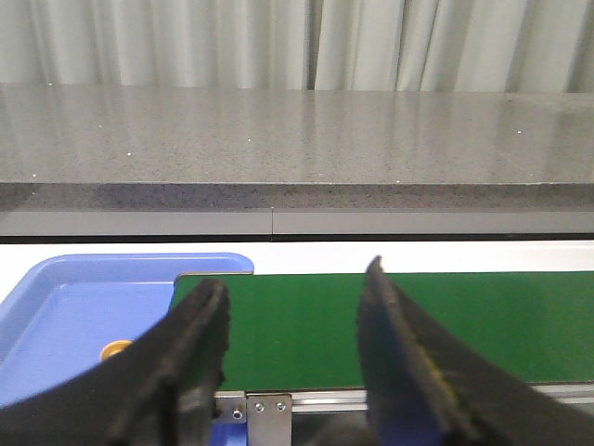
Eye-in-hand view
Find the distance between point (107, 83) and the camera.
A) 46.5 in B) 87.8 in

A) 46.5 in

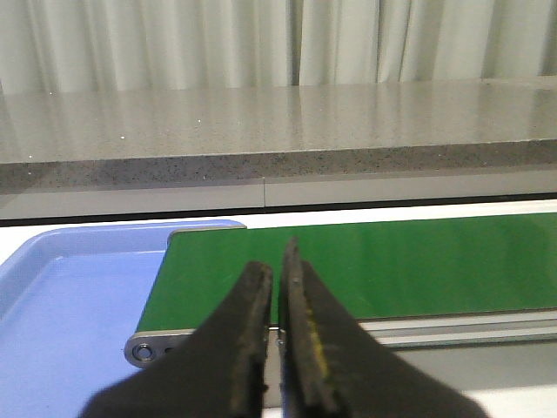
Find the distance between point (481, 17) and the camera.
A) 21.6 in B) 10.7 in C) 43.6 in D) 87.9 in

C) 43.6 in

